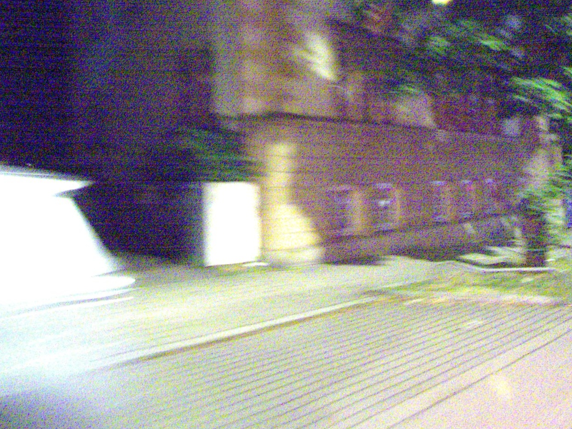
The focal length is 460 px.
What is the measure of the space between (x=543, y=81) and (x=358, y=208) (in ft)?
13.0

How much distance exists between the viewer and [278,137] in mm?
8037

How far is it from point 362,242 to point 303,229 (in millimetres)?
1739

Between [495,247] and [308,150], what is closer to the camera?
[308,150]

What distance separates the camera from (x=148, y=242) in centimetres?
942

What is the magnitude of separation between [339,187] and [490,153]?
6675mm

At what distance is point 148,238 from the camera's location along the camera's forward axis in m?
9.45

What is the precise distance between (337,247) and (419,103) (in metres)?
4.36

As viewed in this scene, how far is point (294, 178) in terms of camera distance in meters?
8.34

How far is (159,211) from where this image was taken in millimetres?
9038

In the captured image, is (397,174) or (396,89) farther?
(397,174)

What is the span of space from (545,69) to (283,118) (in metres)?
4.28

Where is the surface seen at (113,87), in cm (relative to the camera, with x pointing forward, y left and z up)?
(1257, 501, 352)

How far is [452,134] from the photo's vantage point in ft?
40.6

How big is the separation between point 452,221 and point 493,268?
4225 mm

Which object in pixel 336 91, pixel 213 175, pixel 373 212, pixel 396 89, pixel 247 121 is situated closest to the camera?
pixel 396 89

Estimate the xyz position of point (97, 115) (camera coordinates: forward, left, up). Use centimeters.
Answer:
(1369, 596, 299)

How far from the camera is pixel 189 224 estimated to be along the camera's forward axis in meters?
8.22

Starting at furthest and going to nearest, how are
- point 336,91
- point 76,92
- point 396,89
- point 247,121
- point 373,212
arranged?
point 76,92 > point 373,212 > point 336,91 > point 247,121 > point 396,89

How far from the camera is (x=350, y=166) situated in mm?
9466

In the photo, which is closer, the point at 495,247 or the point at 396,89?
the point at 396,89

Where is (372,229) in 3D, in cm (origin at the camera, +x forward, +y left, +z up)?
(1008, -183, -30)

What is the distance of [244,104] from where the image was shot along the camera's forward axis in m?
8.45
